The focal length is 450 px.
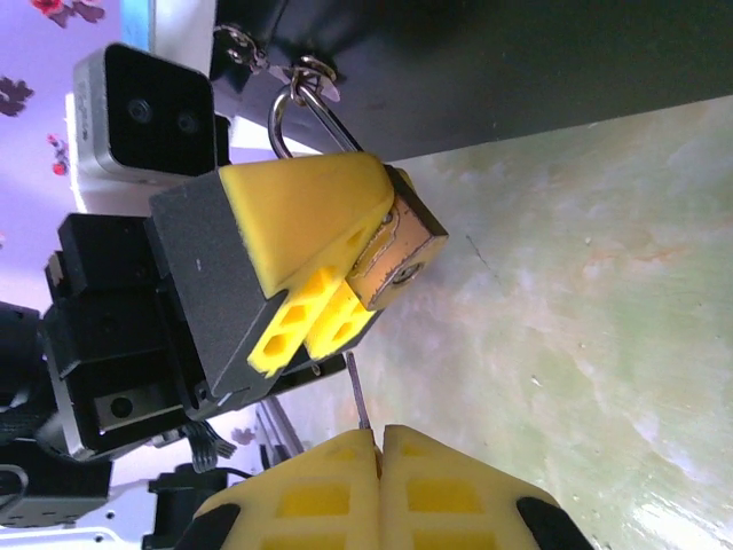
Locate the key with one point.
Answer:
[357, 395]

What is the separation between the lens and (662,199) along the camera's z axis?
0.13 metres

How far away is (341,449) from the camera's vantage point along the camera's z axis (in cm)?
8.1

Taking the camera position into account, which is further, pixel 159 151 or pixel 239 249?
pixel 159 151

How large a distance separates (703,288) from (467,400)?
0.12 m

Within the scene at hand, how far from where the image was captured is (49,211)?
2.204 ft

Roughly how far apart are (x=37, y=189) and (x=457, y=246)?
0.71m

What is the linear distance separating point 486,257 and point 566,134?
63 mm

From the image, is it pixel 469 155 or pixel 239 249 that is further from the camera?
pixel 469 155

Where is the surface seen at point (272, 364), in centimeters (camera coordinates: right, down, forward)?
(-2.7, 2.5, 12.4)

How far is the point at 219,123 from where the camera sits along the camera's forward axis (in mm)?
180

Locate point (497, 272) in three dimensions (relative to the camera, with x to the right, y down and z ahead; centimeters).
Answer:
(5.6, -0.2, 19.7)

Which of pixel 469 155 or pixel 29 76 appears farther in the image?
pixel 29 76

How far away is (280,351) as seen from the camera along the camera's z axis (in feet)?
0.40

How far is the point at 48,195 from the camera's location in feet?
2.20

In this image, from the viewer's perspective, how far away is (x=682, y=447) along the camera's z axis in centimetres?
11.8

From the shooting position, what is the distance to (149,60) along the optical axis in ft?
0.50

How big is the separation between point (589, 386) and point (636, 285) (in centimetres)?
3.7
